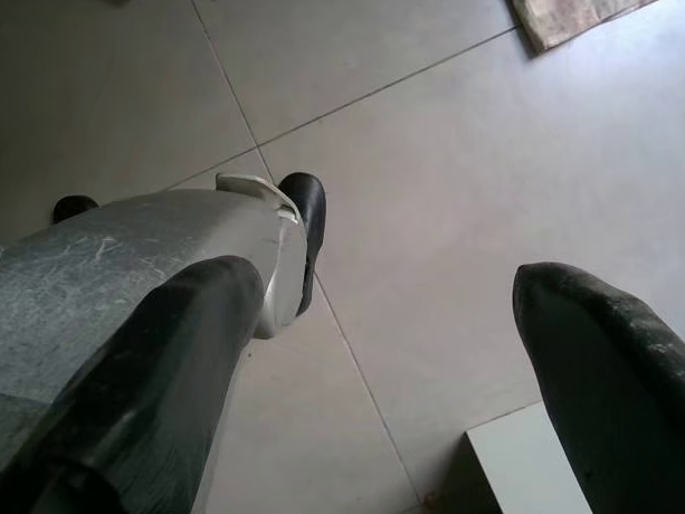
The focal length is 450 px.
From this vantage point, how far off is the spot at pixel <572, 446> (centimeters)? 8.2 cm
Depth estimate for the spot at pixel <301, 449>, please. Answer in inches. 27.4 in
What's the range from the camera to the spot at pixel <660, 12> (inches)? 22.7 in
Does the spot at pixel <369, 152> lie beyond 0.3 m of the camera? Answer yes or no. yes
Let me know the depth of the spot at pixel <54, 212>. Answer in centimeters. 62.9 cm
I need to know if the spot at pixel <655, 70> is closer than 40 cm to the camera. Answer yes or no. no
